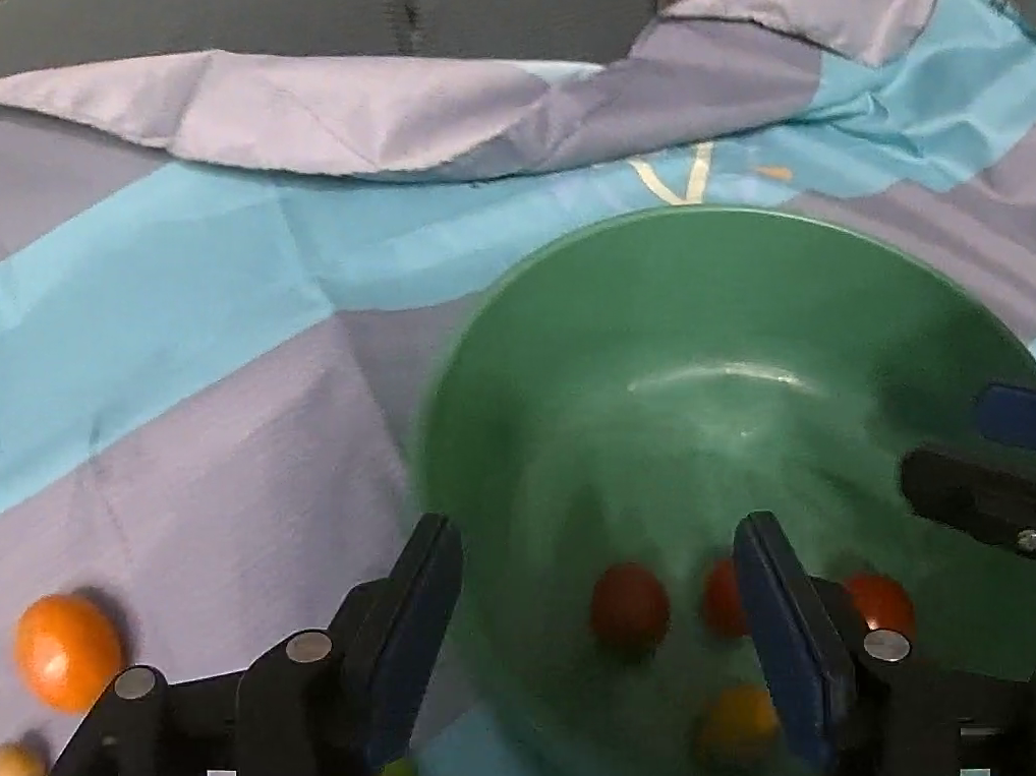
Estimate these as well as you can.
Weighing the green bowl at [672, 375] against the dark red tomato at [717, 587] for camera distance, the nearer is the dark red tomato.
